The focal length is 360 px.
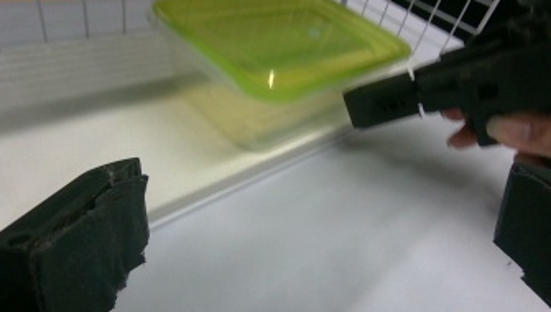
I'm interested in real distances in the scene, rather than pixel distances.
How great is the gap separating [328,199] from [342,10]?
5.71 inches

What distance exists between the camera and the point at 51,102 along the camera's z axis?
199mm

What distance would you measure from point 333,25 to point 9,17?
0.229m

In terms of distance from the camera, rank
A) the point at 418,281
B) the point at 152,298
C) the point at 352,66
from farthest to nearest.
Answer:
the point at 352,66
the point at 418,281
the point at 152,298

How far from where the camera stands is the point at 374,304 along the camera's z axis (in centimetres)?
16.9

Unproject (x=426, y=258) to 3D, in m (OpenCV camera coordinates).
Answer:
(0.086, 0.058, 0.197)

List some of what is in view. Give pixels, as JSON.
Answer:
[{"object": "box", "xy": [280, 41]}]

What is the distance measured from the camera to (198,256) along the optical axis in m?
0.168

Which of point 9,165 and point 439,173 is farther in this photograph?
point 439,173

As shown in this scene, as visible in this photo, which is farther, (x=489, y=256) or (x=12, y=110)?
(x=489, y=256)

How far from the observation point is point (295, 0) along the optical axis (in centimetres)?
27.7

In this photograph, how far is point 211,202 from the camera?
0.192 meters

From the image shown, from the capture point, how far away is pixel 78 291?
0.063 meters

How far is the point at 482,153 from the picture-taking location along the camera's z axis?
0.294 metres

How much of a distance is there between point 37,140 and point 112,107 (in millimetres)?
43

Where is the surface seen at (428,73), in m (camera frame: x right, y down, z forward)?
(0.082, -0.044, 0.188)

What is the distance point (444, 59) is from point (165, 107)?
0.167 m

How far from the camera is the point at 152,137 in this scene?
0.198 metres
